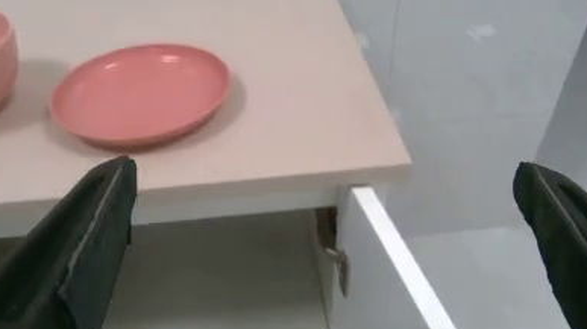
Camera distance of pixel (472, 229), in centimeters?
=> 147.5 cm
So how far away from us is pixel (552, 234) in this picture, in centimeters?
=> 10.2 cm
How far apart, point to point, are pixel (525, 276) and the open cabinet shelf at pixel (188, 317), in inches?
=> 35.3 in
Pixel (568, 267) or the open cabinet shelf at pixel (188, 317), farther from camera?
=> The open cabinet shelf at pixel (188, 317)
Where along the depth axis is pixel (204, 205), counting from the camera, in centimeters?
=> 42.4 cm
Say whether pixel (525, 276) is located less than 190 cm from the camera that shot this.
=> Yes
